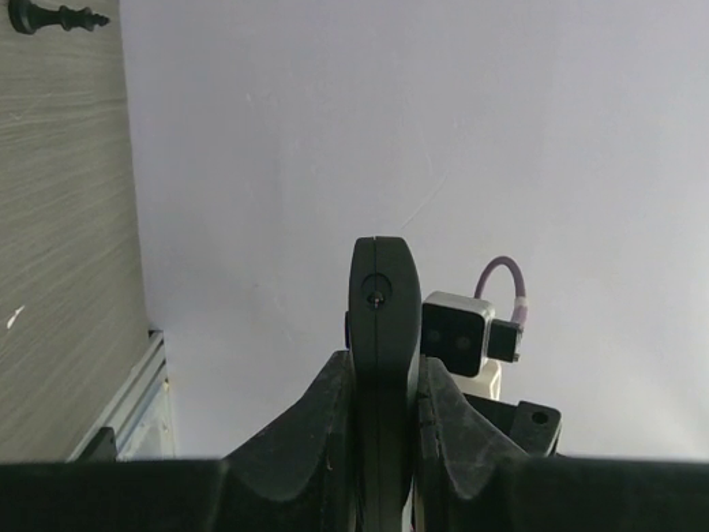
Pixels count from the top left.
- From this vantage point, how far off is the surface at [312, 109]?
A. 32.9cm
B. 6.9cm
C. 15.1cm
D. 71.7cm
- D. 71.7cm
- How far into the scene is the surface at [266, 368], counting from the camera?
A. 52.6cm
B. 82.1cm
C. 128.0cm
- B. 82.1cm
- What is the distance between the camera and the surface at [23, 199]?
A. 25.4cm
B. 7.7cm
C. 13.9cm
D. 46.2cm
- D. 46.2cm
